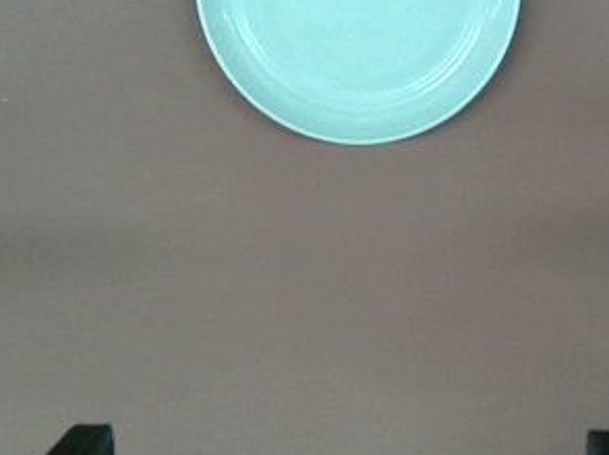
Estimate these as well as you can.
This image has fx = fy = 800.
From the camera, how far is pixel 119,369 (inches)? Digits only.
24.8

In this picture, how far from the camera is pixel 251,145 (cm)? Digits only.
55.0

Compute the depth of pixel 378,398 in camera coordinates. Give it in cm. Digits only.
61.0

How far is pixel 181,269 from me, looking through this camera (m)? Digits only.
0.592

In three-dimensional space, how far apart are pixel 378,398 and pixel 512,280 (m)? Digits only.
0.137

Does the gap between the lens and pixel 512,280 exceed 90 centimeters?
no

